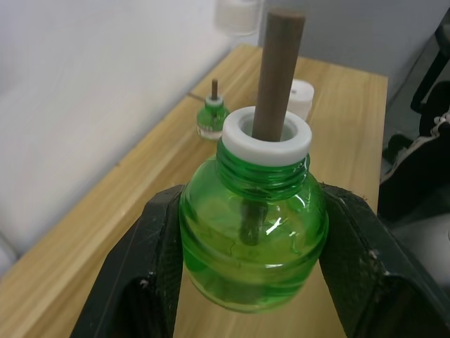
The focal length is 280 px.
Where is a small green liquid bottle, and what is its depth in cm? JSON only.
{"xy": [254, 217], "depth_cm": 6.9}
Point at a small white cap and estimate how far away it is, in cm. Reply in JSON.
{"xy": [288, 151], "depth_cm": 6.3}
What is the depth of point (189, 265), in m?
0.081
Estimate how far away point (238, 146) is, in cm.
6.4
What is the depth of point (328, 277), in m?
0.079
